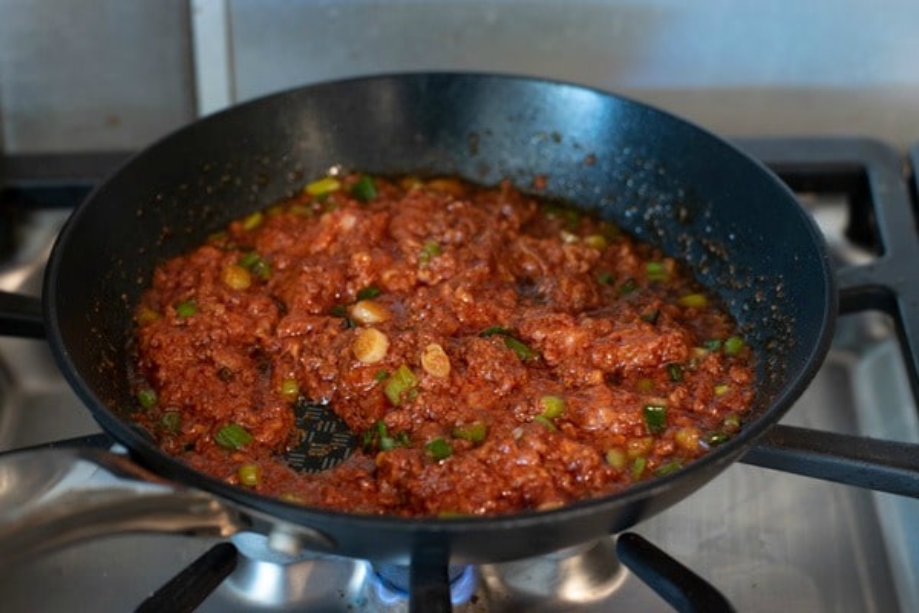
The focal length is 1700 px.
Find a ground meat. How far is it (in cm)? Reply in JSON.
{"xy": [435, 350], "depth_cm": 58.3}
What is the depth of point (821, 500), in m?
0.601
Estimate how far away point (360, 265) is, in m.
0.622
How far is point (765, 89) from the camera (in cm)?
72.6
